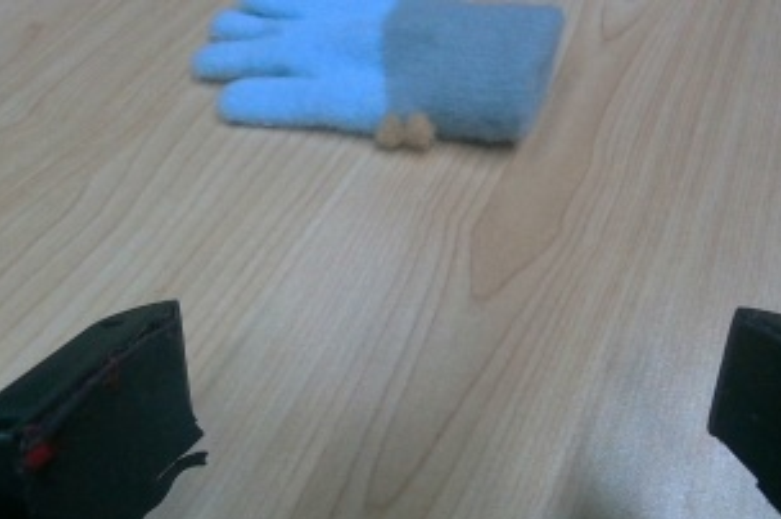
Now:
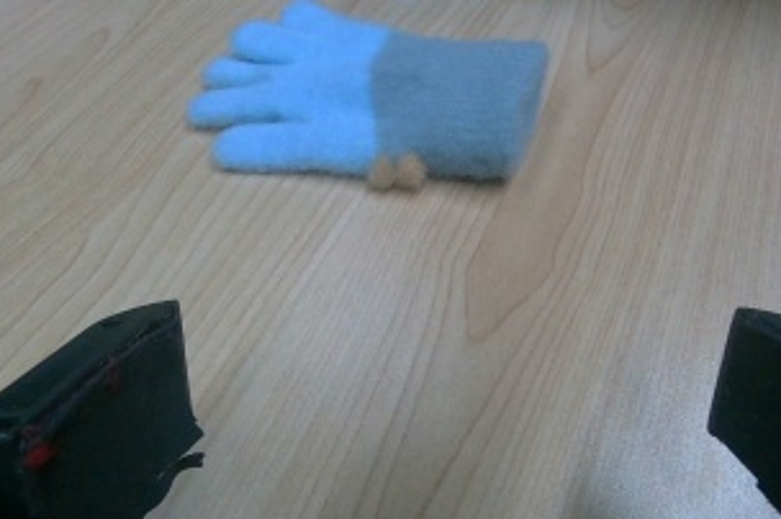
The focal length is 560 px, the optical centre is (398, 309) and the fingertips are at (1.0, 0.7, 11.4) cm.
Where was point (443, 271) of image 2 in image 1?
[449, 230]
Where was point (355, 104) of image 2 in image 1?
[366, 61]
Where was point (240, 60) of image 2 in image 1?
[248, 13]
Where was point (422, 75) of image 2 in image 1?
[435, 35]
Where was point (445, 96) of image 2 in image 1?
[458, 56]
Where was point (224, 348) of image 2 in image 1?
[226, 297]
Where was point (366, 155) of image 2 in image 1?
[375, 112]
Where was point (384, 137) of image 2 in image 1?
[394, 95]
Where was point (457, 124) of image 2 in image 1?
[468, 84]
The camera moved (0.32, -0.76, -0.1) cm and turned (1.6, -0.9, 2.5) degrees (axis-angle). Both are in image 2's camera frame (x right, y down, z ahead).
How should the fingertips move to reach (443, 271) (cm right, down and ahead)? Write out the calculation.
Match in image 1: (449, 230)
Lens distortion: small
With the camera's turn undone = (449, 230) rotated by (-1.6, 0.9, -2.5) degrees = (455, 243)
Disparity in y = 243 − 271 = -28 px
Pixels from centre = 243 − 309 = -66 px
Depth = (focal length × move down − pixels from centre × move ahead) / disparity = (560 × (-0.76) − (-66) × (-0.1)) / (-28) = (-425.6 − 6.6) / (-28) = -432.2 / (-28) = 15.4 cm
Right of the camera = (x − centre x) × depth / focal length = (443 − 398) × 15.4 / 560 = 1.2 cm
Down from the camera = (y − centre y) × depth / focal length = (271 − 309) × 15.4 / 560 = -1.0 cm
From the fingertips = (right, down, depth) − fingertips = (1.2, -1.0, 15.4) − (1.0, 0.7, 11.4) = (0.2, -1.7, 4.0) cm
Between the fingers? no
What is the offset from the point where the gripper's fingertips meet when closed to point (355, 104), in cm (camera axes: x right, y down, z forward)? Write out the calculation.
Match in image 1: (366, 61)
Lens distortion: small
With the camera's turn undone = (366, 61) rotated by (-1.6, 0.9, -2.5) degrees = (365, 81)
Disparity in y = 81 − 104 = -23 px
Pixels from centre = 81 − 309 = -228 px
Depth = (focal length × move down − pixels from centre × move ahead) / disparity = (560 × (-0.76) − (-228) × (-0.1)) / (-23) = (-425.6 − 22.8) / (-23) = -448.4 / (-23) = 19.5 cm
Right of the camera = (x − centre x) × depth / focal length = (355 − 398) × 19.5 / 560 = -1.5 cm
Down from the camera = (y − centre y) × depth / focal length = (104 − 309) × 19.5 / 560 = -7.1 cm
From the fingertips = (right, down, depth) − fingertips = (-1.5, -7.1, 19.5) − (1.0, 0.7, 11.4) = (-2.5, -7.8, 8.1) cm
Between the fingers? no
